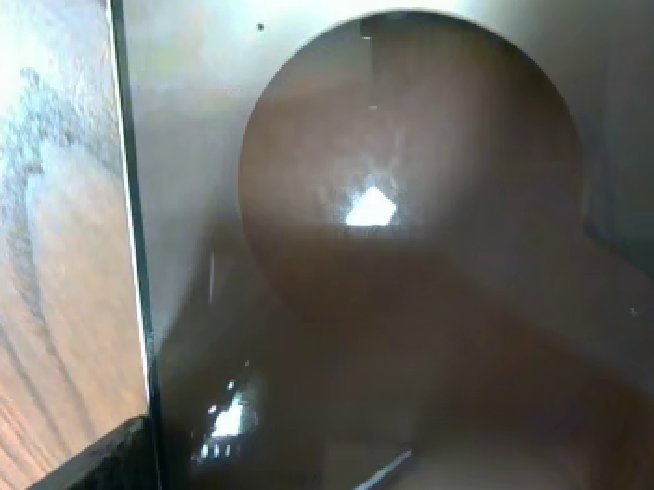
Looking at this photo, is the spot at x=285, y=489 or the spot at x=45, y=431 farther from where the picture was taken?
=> spot at x=45, y=431
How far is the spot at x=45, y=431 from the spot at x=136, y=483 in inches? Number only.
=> 7.5
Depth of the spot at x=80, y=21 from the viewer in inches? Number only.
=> 6.9
